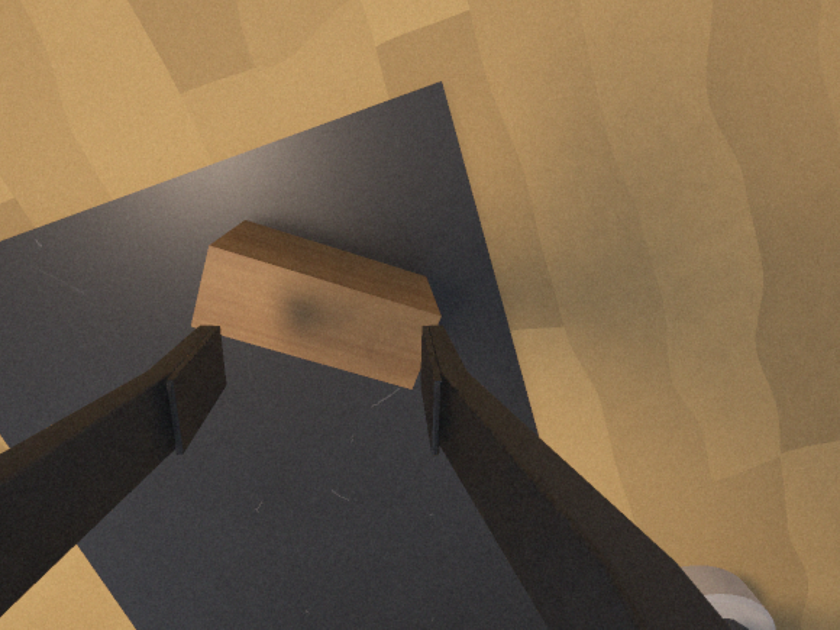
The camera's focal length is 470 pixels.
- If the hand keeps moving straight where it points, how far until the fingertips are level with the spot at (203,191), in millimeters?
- roughly 94 millimeters
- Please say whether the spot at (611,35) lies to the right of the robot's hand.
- yes
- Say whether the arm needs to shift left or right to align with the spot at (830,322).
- right
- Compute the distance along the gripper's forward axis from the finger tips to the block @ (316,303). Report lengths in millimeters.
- roughly 43 millimeters
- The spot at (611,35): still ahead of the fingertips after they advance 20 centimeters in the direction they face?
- no
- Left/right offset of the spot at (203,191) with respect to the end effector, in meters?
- left: 0.067 meters
